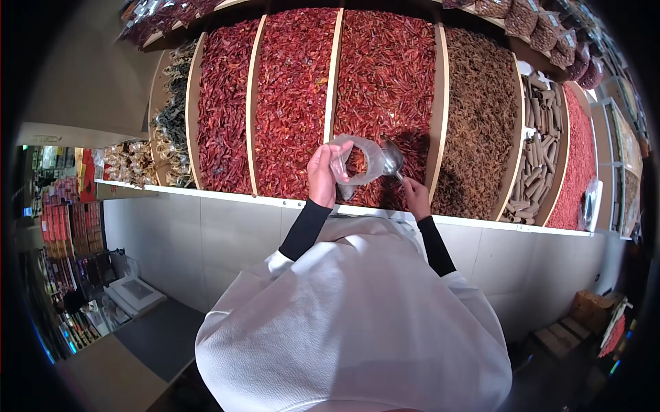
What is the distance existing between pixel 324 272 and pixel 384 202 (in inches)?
15.45

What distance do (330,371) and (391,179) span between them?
1.822ft

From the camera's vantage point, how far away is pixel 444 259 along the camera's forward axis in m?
0.45

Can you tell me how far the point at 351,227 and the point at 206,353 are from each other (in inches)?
18.37

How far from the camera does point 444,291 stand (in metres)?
0.32

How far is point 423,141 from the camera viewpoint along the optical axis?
23.92 inches

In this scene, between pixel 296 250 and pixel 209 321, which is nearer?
pixel 209 321

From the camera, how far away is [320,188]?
15.19 inches

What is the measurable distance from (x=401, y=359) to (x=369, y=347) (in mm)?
37

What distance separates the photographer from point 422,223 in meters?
0.49

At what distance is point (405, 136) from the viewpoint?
619 millimetres

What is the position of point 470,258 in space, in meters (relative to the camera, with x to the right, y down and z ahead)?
(1.157, 0.451, 1.500)

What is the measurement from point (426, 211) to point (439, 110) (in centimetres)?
29.4

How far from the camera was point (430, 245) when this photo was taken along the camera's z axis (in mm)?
471

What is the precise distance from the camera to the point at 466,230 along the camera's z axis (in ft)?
4.82

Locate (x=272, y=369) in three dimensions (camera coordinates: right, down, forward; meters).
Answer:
(-0.063, 0.164, 0.158)

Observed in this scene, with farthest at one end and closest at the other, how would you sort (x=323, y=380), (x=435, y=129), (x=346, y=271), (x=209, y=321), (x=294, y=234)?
(x=435, y=129) → (x=294, y=234) → (x=346, y=271) → (x=209, y=321) → (x=323, y=380)

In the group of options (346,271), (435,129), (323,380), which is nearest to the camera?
(323,380)

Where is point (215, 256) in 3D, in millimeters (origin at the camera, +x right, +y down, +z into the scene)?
(-1110, 469, 1708)

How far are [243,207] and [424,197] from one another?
1.47 metres

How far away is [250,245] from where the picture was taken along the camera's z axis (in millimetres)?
1627

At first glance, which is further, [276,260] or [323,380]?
[276,260]

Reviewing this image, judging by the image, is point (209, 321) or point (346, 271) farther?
point (346, 271)
